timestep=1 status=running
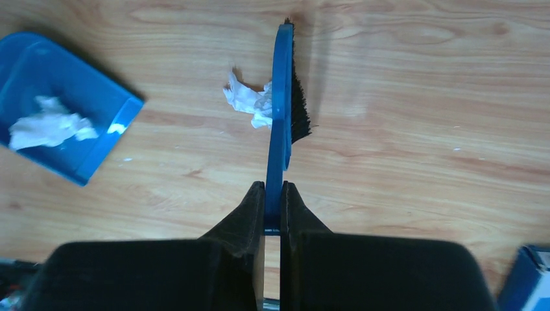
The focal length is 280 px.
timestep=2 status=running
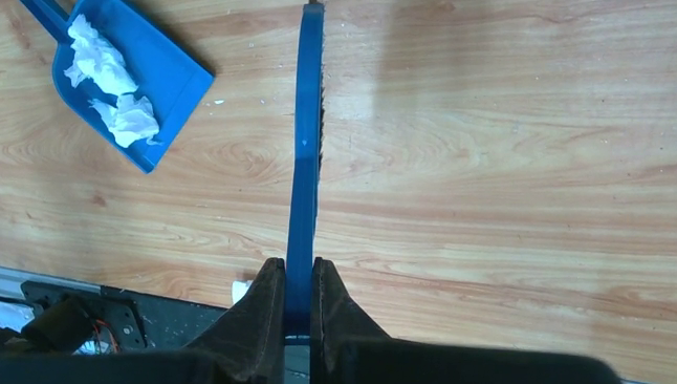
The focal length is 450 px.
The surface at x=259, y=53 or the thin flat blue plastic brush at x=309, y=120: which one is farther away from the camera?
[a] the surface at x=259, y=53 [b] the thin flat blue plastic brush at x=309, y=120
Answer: a
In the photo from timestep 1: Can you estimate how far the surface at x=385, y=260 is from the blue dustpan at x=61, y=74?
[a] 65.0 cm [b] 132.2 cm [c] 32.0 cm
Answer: c
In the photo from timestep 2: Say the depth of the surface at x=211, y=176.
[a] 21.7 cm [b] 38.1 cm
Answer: b
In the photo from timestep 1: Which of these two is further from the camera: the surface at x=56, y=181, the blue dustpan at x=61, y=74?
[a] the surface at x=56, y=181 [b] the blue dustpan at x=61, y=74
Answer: a
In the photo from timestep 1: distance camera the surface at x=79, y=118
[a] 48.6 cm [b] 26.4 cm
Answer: b
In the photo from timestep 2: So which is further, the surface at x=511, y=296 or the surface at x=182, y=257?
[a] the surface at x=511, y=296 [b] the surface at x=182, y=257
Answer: b
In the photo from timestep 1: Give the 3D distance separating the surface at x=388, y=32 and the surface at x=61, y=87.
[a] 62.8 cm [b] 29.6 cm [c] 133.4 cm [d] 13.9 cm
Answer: b
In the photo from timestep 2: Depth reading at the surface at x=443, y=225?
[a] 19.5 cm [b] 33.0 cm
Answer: b
